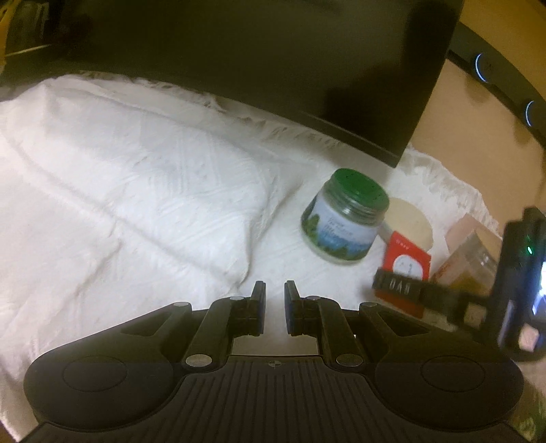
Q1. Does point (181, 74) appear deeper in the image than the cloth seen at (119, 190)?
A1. yes

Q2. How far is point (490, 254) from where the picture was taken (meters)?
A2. Estimated at 0.198 m.

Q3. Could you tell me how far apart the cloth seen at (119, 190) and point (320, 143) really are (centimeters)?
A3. Approximately 28.2 cm.

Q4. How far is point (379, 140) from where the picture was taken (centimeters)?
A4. It's roughly 29.6 cm from the lens.

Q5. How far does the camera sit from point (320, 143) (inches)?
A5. The depth is 14.3 in.

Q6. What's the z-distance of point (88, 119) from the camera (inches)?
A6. It's 9.6 in away.

